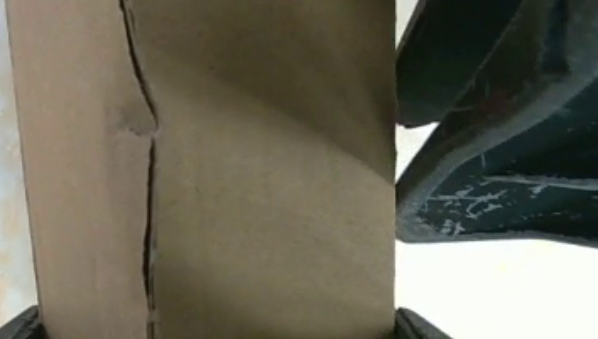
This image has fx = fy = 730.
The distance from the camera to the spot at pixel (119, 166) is 12.1cm.
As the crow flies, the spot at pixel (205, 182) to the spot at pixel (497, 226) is 5.5cm.
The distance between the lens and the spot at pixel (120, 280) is 12.4cm.
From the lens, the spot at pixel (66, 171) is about 13.9cm away.
